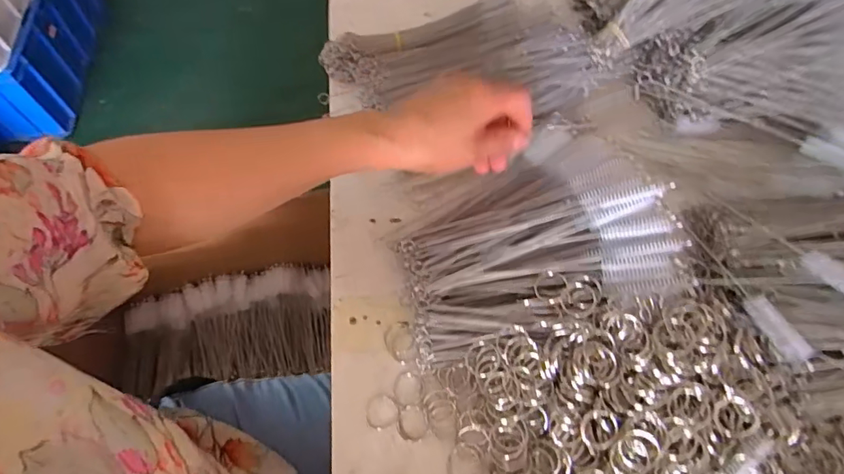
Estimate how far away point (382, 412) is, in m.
0.36
